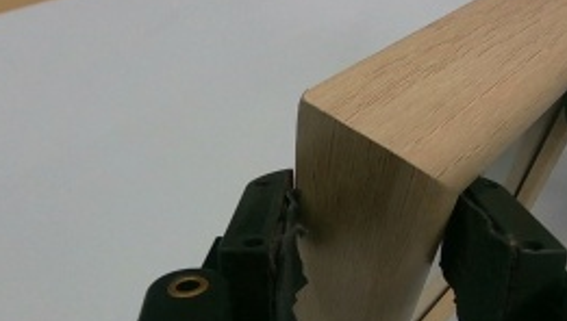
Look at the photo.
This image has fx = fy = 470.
[INFO] pixel (515, 87) camera distance: 8.9 cm
[INFO] pixel (55, 83) camera distance: 29.2 cm
[INFO] pixel (461, 213) camera distance: 8.2 cm
[INFO] pixel (324, 261) camera distance: 9.9 cm
